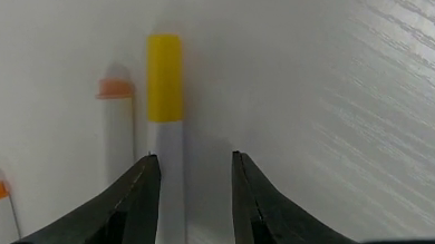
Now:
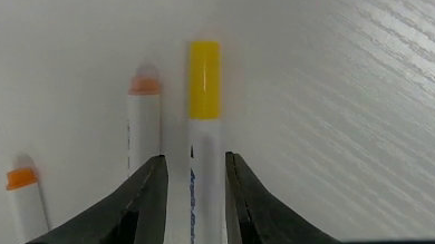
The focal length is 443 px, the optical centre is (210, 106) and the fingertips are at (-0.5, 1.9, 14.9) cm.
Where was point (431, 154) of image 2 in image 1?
out of view
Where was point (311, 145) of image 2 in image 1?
[302, 150]
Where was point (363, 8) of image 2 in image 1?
out of view
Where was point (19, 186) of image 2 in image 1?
out of view
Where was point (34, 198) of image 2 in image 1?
[5, 213]
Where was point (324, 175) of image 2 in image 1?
[318, 184]
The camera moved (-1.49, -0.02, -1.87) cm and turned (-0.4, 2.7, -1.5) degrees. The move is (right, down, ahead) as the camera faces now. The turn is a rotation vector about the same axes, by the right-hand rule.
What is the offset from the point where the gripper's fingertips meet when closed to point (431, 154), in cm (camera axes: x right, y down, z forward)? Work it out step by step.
In image 1: out of view, so can't triangulate
Depth ≈ 16.3 cm
Right of the camera = (x - centre x) × depth / focal length = (431 - 210) × 16.3 / 443 = 8.1 cm
Down from the camera = (y - centre y) × depth / focal length = (154 - 106) × 16.3 / 443 = 1.8 cm
Offset = (right, down, depth) - fingertips = (8.1, 1.8, 16.3) - (-0.5, 1.9, 14.9) = (8.6, -0.1, 1.4) cm
Between the fingers? no
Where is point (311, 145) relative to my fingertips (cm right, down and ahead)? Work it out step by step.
In image 1: (302, 150)
Lens distortion: small
With the camera's turn undone = (302, 150) rotated by (0.4, -2.7, 1.5) degrees = (279, 149)
Disparity in x = 279 - 311 = -32 px
Pixels from centre = 279 - 210 = 69 px
Depth = (focal length × move right - pixels from centre × move ahead) / disparity = (443 × (-1.49) - 69 × (-1.87)) / (-32) = (-660.07 - (-129.03)) / (-32) = -531.04 / (-32) = 16.6 cm
Right of the camera = (x - centre x) × depth / focal length = (311 - 210) × 16.6 / 443 = 3.8 cm
Down from the camera = (y - centre y) × depth / focal length = (145 - 106) × 16.6 / 443 = 1.5 cm
Offset = (right, down, depth) - fingertips = (3.8, 1.5, 16.6) - (-0.5, 1.9, 14.9) = (4.3, -0.4, 1.7) cm
Between the fingers? maybe
